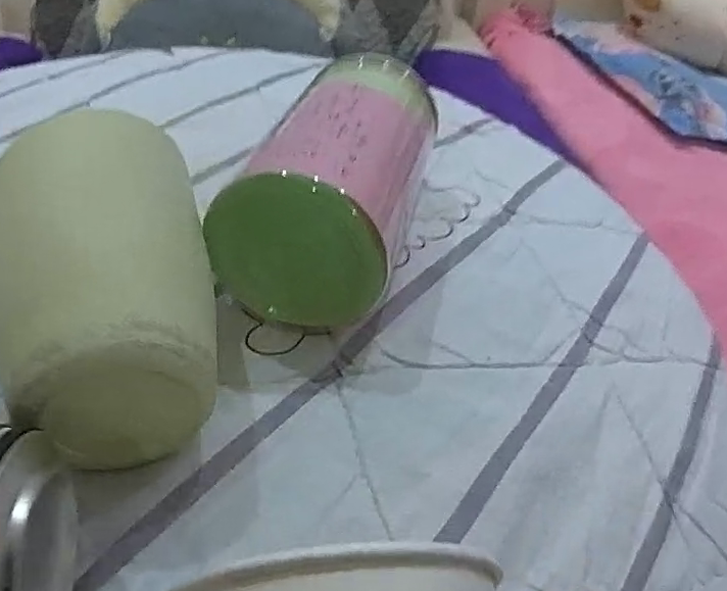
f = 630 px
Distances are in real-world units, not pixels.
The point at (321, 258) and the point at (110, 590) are 0.121 m apart.
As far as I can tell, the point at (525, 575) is 0.167 m from the camera.
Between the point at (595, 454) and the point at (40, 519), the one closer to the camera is the point at (40, 519).
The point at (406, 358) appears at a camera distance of 0.226 m.
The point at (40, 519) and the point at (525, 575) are 0.133 m apart.
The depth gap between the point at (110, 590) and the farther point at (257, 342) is 0.078 m.
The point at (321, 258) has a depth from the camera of 0.207 m.
